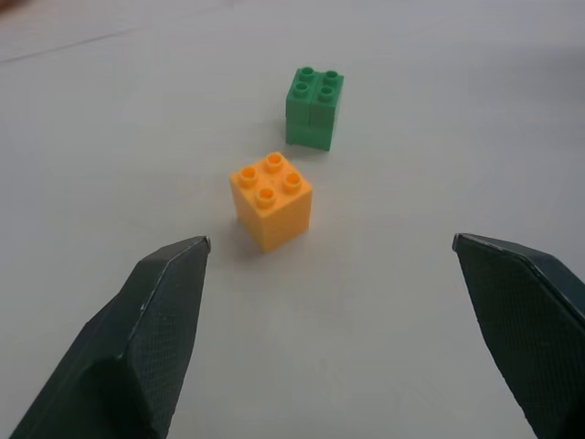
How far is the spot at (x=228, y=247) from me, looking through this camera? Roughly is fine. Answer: 183 millimeters
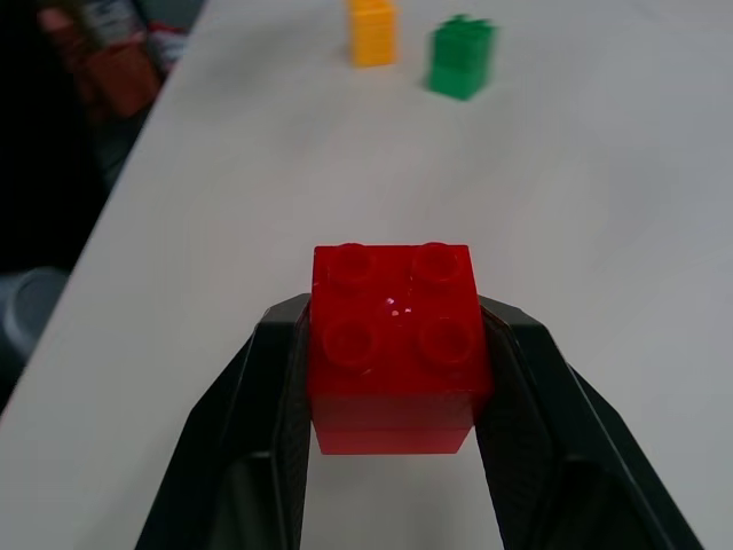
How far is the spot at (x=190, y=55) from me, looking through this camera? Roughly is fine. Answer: 365 millimeters
